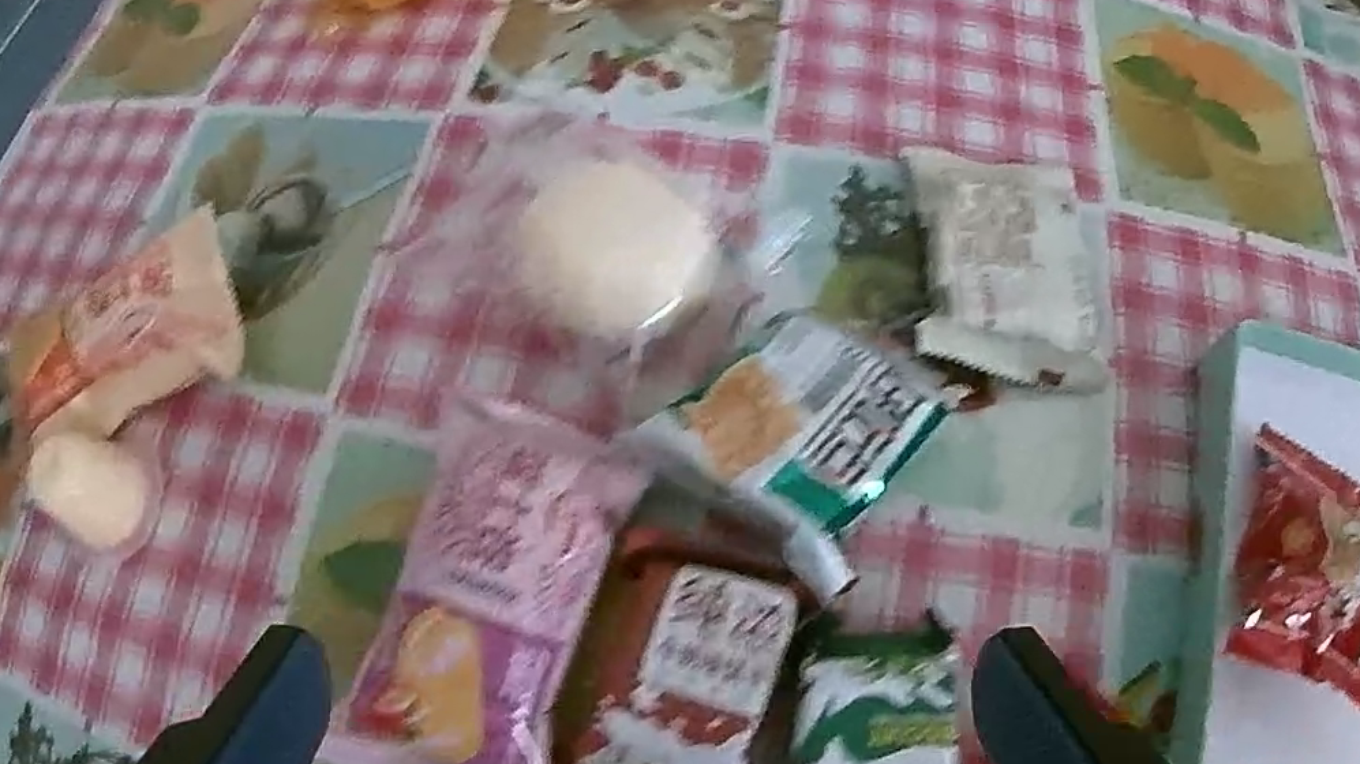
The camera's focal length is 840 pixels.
Query: Now find how far the red snack packet seen at (1327,560) is from the orange packet seen at (153,325). A rough figure will do.
Result: Around 0.36 meters
Query: Find the true width of the pink packet seen at (524,510). A rough figure will do.
Result: Around 0.05 meters
